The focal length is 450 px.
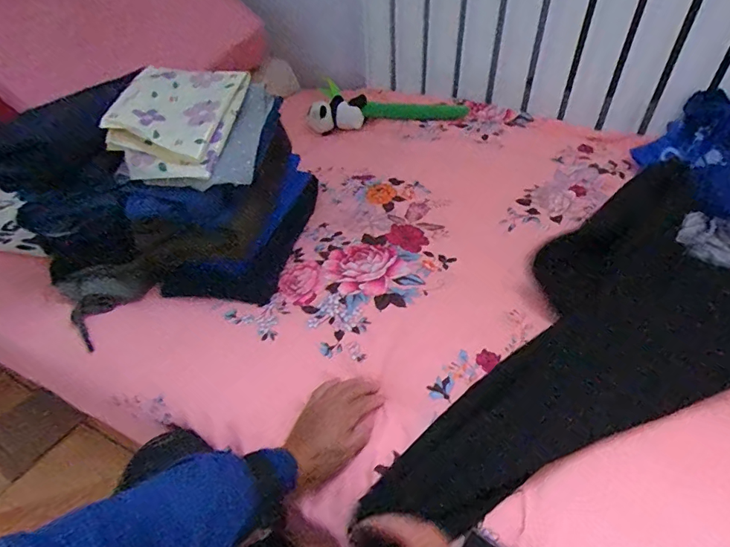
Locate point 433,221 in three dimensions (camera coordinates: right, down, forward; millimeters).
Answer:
(121, -92, 795)

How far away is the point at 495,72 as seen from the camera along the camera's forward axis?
3.275 ft

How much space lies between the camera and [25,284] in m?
0.71

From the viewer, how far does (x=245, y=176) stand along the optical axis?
62.6 cm

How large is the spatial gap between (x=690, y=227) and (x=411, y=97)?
0.69 metres

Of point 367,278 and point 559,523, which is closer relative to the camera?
point 559,523

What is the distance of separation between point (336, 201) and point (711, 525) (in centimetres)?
68.2

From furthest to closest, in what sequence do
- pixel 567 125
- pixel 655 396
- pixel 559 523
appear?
pixel 567 125 > pixel 655 396 > pixel 559 523

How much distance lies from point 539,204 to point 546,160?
14.3 cm

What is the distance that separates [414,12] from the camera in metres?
0.98

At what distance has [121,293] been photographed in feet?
2.25

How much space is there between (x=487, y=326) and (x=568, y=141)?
0.54 metres

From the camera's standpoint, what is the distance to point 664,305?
0.58 metres

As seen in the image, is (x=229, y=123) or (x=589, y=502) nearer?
(x=589, y=502)

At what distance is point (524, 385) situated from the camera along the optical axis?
1.744ft

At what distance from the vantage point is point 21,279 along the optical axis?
717 millimetres

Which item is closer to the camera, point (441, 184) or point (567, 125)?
point (441, 184)

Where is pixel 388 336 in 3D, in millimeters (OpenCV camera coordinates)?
(33, 87, 620)

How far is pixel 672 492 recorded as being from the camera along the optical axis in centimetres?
44.6

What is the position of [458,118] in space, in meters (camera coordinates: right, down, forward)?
(0.211, -0.349, 1.008)

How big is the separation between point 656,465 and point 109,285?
29.44 inches

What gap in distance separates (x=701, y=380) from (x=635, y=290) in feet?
0.42

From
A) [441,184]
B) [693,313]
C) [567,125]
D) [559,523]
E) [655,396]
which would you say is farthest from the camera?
[567,125]
